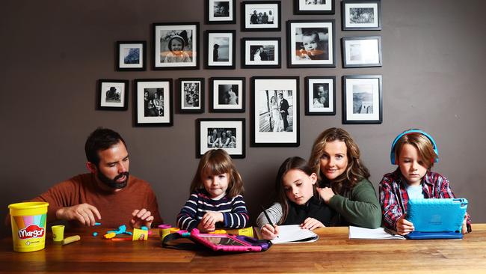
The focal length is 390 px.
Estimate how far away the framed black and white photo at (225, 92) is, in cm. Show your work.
Edges: (209, 94), (245, 94)
Real span ≈ 24.5 cm
Span in pixels = 245 − 209 = 36 px
Distance from the camera = focal length × real span / span in pixels = 390 × 24.5 / 36 = 265.4 cm
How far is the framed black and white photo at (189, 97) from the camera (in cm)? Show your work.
Edges: (191, 78), (191, 113)
Real span ≈ 24.2 cm
Span in pixels = 113 − 78 = 35 px
Distance from the camera = focal length × real span / span in pixels = 390 × 24.2 / 35 = 269.7 cm
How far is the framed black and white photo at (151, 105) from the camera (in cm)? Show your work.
Edges: (153, 78), (153, 126)
Real span ≈ 32.9 cm
Span in pixels = 126 − 78 = 48 px
Distance from the camera = focal length × real span / span in pixels = 390 × 32.9 / 48 = 267.3 cm
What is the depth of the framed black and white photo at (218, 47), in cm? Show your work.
Edges: (220, 30), (220, 69)
Real span ≈ 26.8 cm
Span in pixels = 69 − 30 = 39 px
Distance from the camera = focal length × real span / span in pixels = 390 × 26.8 / 39 = 268.0 cm
